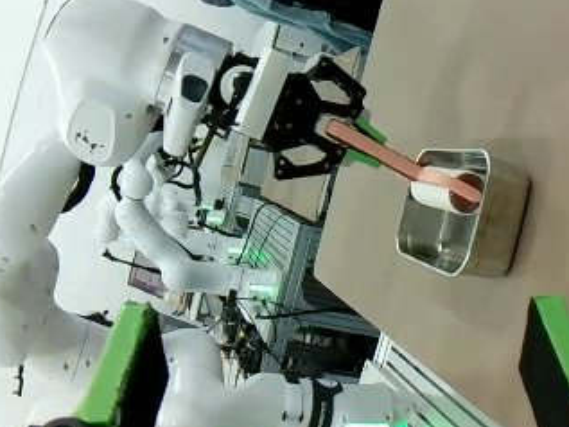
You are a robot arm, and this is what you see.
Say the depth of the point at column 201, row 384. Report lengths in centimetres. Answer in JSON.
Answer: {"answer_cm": 97.2}
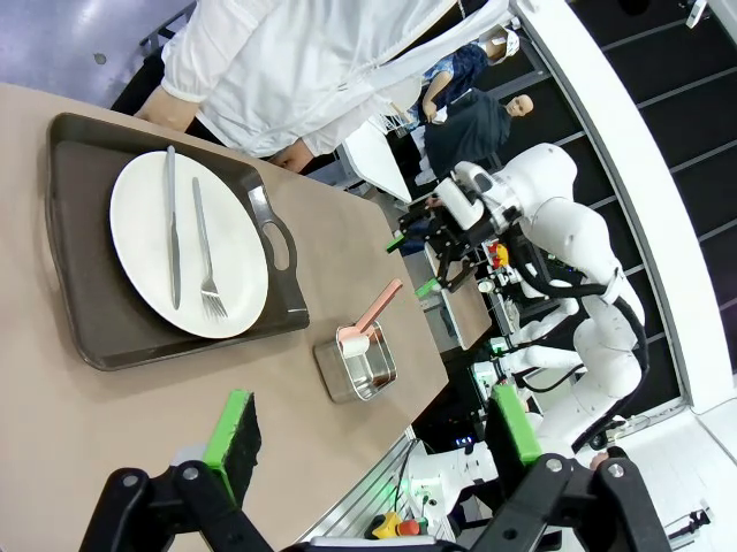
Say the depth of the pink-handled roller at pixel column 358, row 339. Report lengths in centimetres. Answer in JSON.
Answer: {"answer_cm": 70.8}
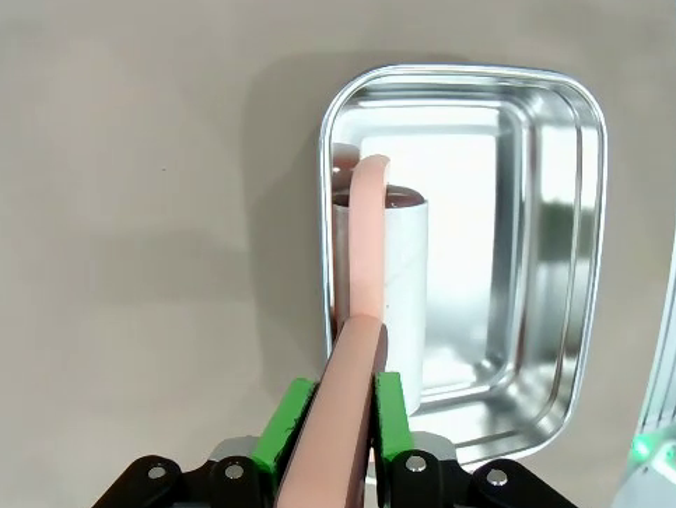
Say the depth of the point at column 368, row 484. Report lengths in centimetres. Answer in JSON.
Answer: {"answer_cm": 28.3}
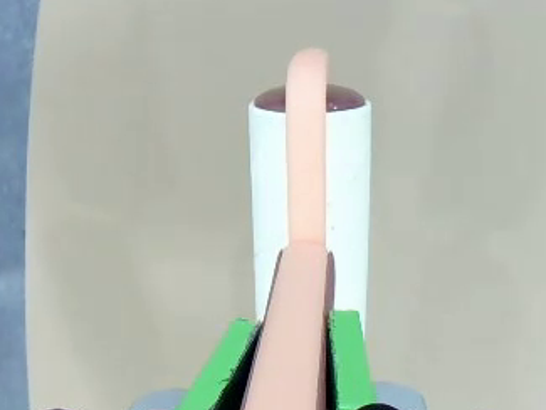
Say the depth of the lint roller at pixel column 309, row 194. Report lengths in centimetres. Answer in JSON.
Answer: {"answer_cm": 18.7}
